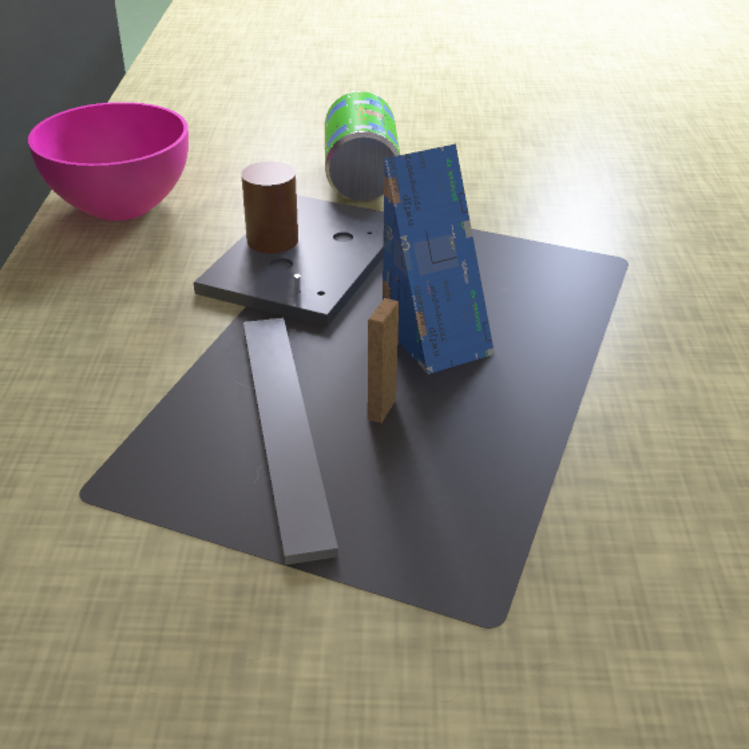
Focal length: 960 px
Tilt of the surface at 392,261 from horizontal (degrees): 90 deg
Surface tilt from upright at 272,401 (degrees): 90 deg
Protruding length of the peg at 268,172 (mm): 65 mm
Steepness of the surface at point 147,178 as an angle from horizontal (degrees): 78 deg
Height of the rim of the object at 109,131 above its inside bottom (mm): 74 mm
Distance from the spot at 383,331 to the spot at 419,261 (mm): 102 mm
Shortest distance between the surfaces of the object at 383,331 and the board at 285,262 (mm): 100 mm
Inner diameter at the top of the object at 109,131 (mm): 137 mm
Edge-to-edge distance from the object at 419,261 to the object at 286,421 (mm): 79 mm
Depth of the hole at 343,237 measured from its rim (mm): 4 mm
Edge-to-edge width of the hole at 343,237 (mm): 18 mm
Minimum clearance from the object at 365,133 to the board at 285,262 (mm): 18 mm
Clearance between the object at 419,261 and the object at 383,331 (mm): 40 mm
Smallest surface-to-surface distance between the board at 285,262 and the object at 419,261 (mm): 38 mm
